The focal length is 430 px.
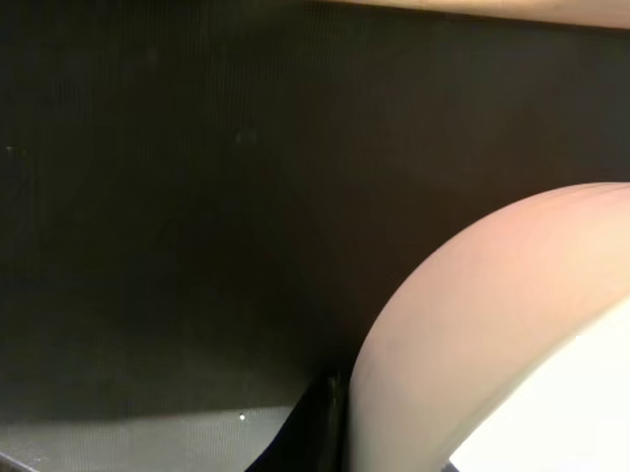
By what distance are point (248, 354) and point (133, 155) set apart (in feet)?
0.15

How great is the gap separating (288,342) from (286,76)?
5.2 cm

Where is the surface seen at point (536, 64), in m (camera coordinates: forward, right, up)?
(0.075, 0.041, 0.031)

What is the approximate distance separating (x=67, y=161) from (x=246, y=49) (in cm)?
3.3

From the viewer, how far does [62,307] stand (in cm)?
8.0

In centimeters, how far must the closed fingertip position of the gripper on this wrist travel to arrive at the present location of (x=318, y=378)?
1.4

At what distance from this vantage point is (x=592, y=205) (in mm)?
66

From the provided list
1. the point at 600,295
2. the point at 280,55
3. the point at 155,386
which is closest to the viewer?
the point at 600,295

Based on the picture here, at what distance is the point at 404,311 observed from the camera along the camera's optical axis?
7.9 centimetres

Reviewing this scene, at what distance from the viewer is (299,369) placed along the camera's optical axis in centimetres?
9.3

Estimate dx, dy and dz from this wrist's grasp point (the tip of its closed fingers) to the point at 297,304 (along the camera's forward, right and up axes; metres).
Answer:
(-0.008, -0.010, 0.020)

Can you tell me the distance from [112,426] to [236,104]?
0.232 ft

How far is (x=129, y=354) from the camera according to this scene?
0.279ft

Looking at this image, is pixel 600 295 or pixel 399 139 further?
pixel 399 139

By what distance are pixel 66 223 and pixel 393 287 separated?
0.06 m

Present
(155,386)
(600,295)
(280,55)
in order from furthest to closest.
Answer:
(155,386)
(280,55)
(600,295)

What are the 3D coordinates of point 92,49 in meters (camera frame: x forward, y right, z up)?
(0.065, -0.033, 0.027)

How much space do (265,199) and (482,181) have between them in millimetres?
42

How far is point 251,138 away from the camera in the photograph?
73mm

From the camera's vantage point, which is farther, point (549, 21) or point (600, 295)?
point (549, 21)

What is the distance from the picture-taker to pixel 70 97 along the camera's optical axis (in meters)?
0.07

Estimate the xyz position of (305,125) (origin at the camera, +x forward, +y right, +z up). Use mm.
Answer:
(73, -2, 19)

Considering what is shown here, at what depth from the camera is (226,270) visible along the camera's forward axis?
8.2cm

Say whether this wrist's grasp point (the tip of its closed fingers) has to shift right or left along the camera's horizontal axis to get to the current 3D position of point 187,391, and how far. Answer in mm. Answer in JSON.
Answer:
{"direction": "left", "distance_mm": 33}

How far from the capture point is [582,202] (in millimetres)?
69
